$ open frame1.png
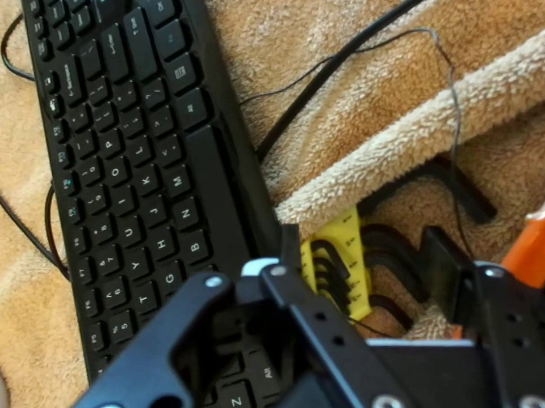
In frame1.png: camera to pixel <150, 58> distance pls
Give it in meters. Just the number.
0.247

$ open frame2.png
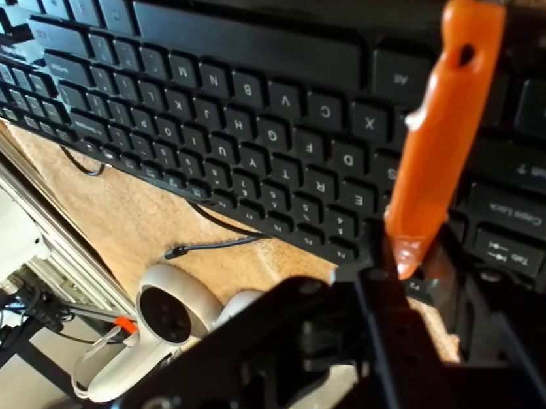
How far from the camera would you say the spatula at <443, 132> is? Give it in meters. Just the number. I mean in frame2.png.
0.121

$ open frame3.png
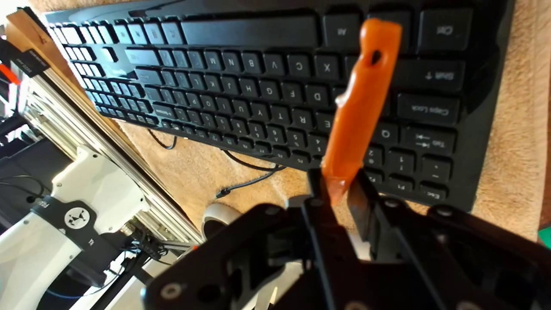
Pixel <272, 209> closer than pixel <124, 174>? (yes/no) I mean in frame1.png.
yes

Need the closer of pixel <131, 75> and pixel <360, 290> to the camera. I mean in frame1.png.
pixel <360, 290>

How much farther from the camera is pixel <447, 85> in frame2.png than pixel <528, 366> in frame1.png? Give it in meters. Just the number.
0.035

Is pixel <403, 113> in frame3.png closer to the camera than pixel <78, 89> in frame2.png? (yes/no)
yes

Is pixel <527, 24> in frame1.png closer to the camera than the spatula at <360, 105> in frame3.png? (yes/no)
no

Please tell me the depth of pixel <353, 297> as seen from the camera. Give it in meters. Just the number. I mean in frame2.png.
0.123

